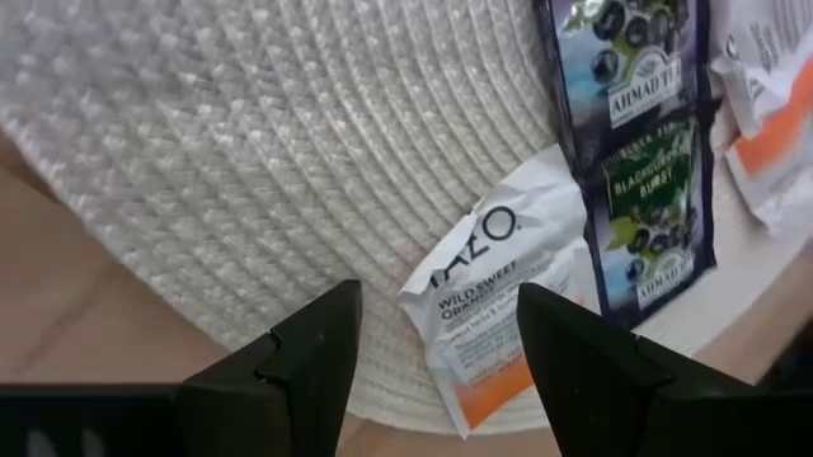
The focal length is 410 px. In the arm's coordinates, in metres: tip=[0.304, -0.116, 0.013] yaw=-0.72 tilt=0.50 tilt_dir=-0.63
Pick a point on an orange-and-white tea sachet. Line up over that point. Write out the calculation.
Orange-and-white tea sachet: pixel (489, 316)
Where the gripper would land: (427, 289)
Error right in the image ≈ 0.024 m
Error up in the image ≈ -0.015 m
Image right, in the arm's axes = (cos(yaw), sin(yaw)) = (cos(-0.72), sin(-0.72)) = (0.752, -0.659)
Image up, in the arm's axes = (-sin(yaw), cos(yaw)) = (0.659, 0.752)
Move = error right · image right + error up · image up = 0.024 · (0.752, -0.659) + (-0.015) · (0.659, 0.752) = (0.008, -0.027) m
Target = tip + move = (0.304, -0.116) + (0.008, -0.027) = (0.312, -0.143) m
Length of the move = √(0.008² + (-0.027)²) = 0.028 m
Lined up before moving (within 0.02 m)? 0.028 ≥ 0.02, so no
